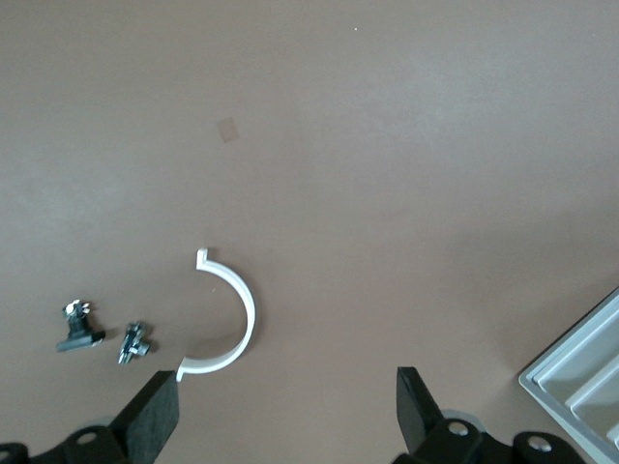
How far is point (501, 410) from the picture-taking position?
578 mm

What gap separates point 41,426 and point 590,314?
84.1 cm

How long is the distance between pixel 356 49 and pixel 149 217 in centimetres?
36.4

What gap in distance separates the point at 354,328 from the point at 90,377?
39.9cm

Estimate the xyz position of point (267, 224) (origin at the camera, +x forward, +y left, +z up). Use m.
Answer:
(0.528, 0.063, 0.016)

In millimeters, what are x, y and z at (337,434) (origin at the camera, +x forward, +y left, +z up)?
(576, -38, -307)

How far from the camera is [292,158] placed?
51.6 cm

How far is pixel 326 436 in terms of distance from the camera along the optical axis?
576 millimetres

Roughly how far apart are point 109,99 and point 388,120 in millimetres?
377

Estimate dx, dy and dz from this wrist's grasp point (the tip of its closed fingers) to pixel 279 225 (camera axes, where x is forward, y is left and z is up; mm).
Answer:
(364, 37, 77)

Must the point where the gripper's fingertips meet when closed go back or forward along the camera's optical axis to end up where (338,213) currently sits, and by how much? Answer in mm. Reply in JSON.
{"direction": "forward", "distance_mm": 364}

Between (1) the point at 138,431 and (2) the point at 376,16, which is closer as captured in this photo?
(1) the point at 138,431

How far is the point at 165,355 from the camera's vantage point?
1.808 feet

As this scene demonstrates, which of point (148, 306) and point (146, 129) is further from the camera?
point (148, 306)

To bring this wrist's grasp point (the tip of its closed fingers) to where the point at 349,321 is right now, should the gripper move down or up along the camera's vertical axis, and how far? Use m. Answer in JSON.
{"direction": "down", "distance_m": 0.063}

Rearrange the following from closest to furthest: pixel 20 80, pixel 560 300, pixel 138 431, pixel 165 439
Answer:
pixel 138 431 → pixel 165 439 → pixel 20 80 → pixel 560 300

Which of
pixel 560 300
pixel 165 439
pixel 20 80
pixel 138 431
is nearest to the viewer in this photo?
pixel 138 431

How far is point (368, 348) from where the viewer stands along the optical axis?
0.558 meters

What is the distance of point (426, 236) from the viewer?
53.6 cm

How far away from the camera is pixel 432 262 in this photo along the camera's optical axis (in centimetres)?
54.2

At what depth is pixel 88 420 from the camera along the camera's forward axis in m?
0.562

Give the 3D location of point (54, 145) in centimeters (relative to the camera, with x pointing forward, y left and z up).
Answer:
(50.5, 35.1, 12.3)

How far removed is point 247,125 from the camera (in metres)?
0.508

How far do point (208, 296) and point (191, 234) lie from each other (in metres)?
0.092

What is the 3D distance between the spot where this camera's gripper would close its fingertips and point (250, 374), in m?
0.428

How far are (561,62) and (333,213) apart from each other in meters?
0.373

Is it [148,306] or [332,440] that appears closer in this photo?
[148,306]
